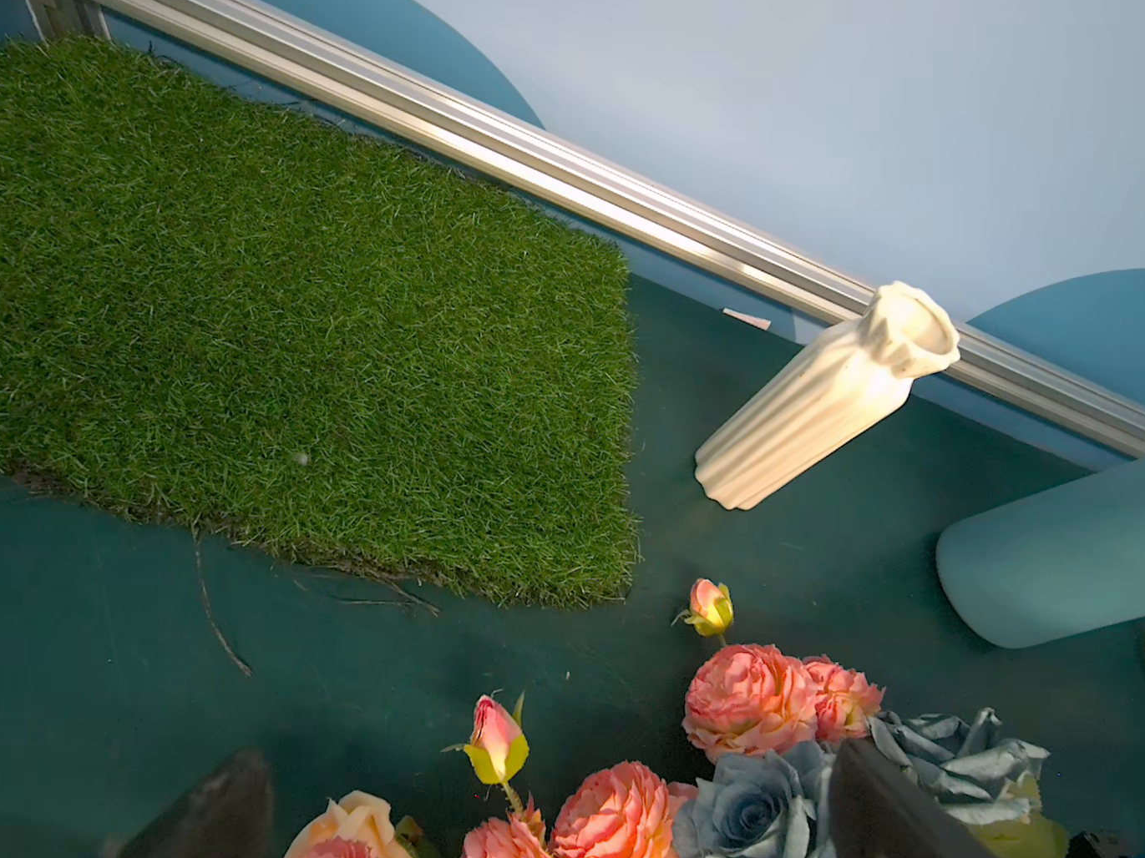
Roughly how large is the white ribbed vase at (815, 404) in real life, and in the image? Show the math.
Physical size ≈ 17.3 cm
Edges: (705, 491), (939, 308)
Size in the image = sqrt((939 - 705)^2 + (491 - 308)^2) = 297 px
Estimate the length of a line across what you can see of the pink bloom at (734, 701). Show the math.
Physical size ≈ 7.1 cm
Edges: (685, 708), (819, 690)
Size in the image = sqrt((819 - 685)^2 + (708 - 690)^2) = 135 px
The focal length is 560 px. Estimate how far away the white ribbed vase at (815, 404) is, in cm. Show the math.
Distance from the camera = focal length * physical size / size in the image = 560 * 17.3 / 297 = 32.6 cm
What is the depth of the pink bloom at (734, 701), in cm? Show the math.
Distance from the camera = focal length * physical size / size in the image = 560 * 7.1 / 135 = 29.5 cm
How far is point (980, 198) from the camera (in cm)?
40.7
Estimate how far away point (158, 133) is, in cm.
39.4
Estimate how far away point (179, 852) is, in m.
0.074
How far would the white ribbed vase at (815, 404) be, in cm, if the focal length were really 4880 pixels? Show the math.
Distance from the camera = focal length * physical size / size in the image = 4880 * 17.3 / 297 = 284.3 cm
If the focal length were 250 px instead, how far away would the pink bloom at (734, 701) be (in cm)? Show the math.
Distance from the camera = focal length * physical size / size in the image = 250 * 7.1 / 135 = 13.1 cm
